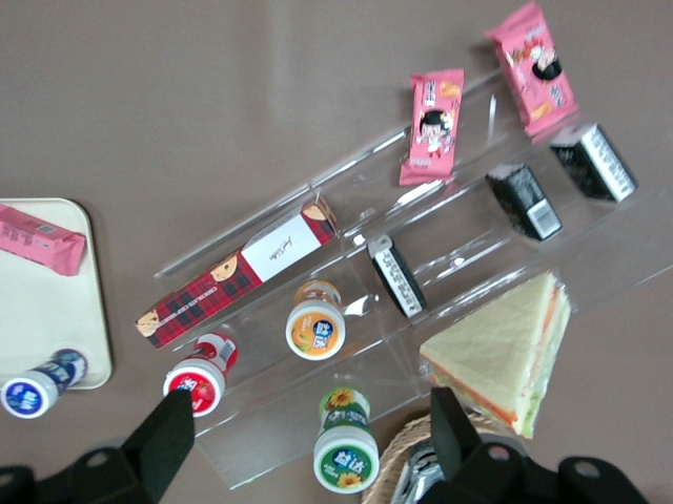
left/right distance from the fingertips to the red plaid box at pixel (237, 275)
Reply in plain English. Measured left/right from the fingertips, the red plaid box at pixel (237, 275) sits 100 millimetres to the left.
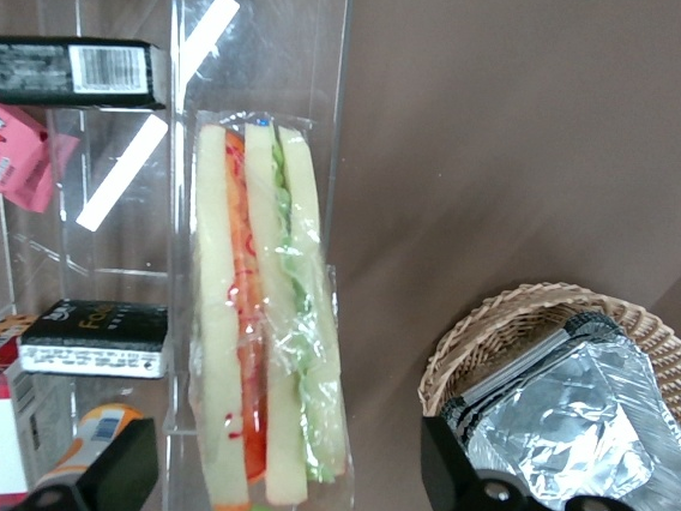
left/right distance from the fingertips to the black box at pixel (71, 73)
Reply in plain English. Measured left/right from the fingertips, the black box at pixel (71, 73) sits 103 millimetres to the left.
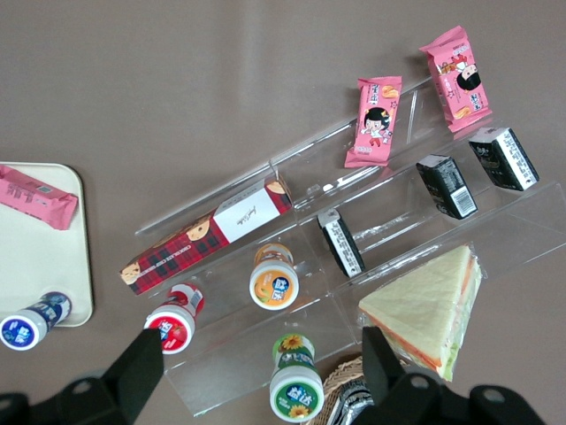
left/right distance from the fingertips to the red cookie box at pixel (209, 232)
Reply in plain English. Measured left/right from the fingertips, the red cookie box at pixel (209, 232) sits 89 millimetres to the left.
